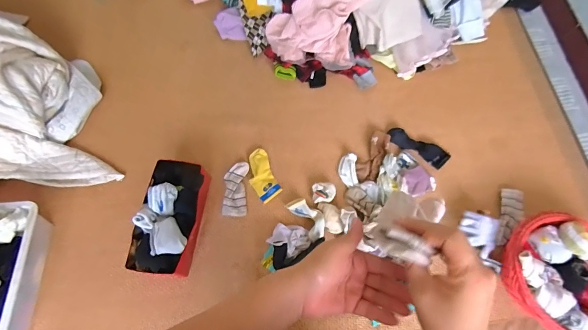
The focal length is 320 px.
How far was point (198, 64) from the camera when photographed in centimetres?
104.3

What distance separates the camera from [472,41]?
3.492 feet

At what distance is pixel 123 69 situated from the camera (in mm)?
1027

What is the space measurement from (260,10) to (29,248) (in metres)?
0.94

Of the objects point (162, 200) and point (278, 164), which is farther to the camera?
point (278, 164)

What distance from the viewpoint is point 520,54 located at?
3.455 ft

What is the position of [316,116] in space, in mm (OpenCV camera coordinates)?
(71, -151, 1001)

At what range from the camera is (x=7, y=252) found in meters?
0.75

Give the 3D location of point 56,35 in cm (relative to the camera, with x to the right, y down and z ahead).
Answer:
(-78.7, -43.2, 106.8)

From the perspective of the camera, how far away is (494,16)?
1.09 m

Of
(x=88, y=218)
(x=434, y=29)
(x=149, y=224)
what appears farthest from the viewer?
(x=434, y=29)

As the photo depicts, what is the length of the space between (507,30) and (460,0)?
20.2cm

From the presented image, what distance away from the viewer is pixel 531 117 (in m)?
0.95

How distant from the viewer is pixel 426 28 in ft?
3.32

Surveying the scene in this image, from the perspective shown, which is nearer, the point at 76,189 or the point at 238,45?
the point at 76,189

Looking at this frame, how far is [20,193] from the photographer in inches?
35.34

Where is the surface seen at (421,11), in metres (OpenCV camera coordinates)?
(0.393, -0.476, 0.994)

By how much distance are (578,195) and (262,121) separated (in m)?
0.92

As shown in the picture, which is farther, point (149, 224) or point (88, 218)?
point (88, 218)

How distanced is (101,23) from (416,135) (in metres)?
1.09

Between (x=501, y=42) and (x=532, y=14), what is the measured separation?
19.2 cm

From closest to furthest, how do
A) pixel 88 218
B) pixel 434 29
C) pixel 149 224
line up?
pixel 149 224
pixel 88 218
pixel 434 29

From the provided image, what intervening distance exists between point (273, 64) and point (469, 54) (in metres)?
0.64
